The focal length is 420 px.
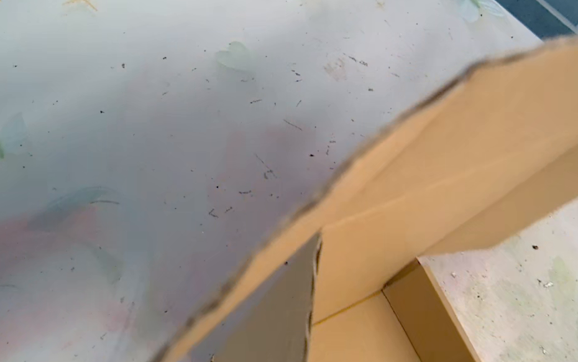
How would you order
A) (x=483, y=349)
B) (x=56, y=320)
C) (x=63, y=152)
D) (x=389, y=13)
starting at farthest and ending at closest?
(x=389, y=13) → (x=483, y=349) → (x=63, y=152) → (x=56, y=320)

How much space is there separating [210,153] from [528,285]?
29.7 centimetres

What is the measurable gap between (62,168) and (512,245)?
14.93 inches

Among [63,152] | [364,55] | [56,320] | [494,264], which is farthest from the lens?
[364,55]

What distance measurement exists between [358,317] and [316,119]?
0.17m

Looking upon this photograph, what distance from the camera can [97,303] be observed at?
0.846 feet

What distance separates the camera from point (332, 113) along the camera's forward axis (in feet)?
1.27

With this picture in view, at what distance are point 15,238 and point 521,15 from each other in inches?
27.54

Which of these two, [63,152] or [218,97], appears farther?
[218,97]

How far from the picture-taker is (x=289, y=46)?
413 mm

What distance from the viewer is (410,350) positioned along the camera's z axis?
30.2 cm

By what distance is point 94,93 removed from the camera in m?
0.32

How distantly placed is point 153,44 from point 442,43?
330mm

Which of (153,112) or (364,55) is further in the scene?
(364,55)

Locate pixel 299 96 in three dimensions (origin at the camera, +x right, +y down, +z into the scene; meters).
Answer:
(0.010, -0.072, 0.386)

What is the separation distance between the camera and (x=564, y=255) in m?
0.40

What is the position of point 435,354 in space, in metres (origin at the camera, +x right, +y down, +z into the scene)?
(0.101, 0.111, 0.287)

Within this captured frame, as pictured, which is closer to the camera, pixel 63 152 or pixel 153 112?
pixel 63 152

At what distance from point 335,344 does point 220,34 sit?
0.27 meters

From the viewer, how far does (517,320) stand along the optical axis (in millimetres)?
348

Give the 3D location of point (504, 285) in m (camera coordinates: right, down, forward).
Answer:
(0.187, 0.084, 0.362)

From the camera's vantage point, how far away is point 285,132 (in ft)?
1.19

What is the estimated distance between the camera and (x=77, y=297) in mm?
256
